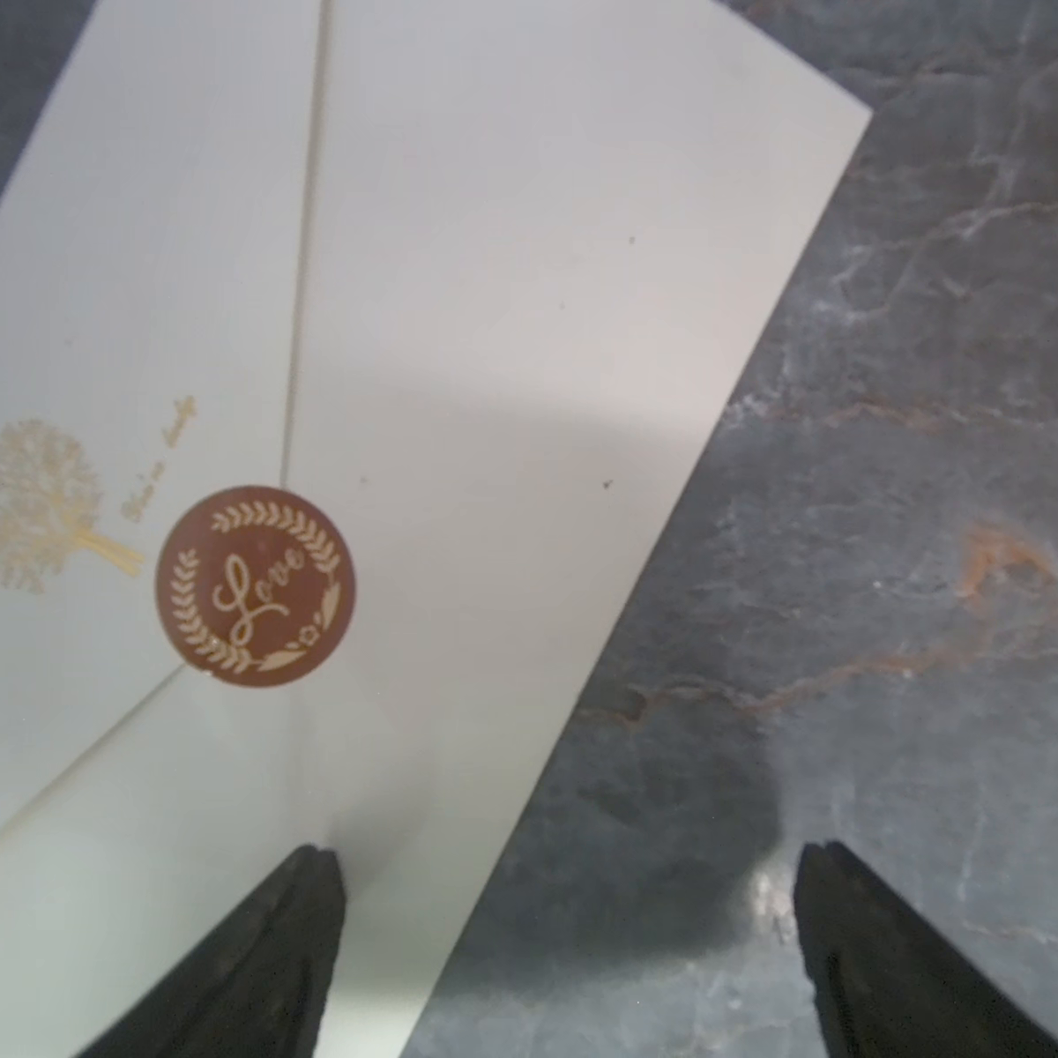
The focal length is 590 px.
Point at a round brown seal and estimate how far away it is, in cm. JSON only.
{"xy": [257, 588], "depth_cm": 9.3}
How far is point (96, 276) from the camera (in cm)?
8.8
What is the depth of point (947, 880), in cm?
10.6
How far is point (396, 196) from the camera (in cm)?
9.1
